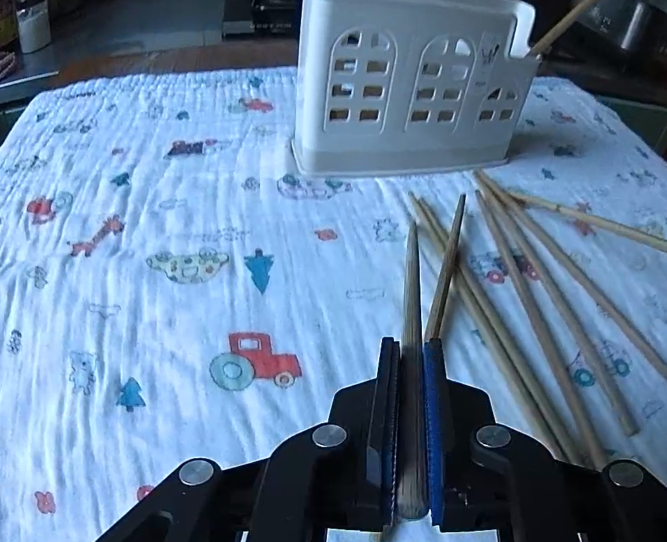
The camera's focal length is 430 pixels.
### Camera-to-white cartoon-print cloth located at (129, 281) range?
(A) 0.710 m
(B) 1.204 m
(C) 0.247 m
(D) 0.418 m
C

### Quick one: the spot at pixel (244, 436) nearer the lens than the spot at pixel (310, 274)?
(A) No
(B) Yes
B

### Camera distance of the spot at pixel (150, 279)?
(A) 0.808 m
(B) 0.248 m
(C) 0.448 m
B

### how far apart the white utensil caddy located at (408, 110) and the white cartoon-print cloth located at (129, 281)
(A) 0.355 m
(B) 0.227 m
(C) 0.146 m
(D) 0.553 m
B

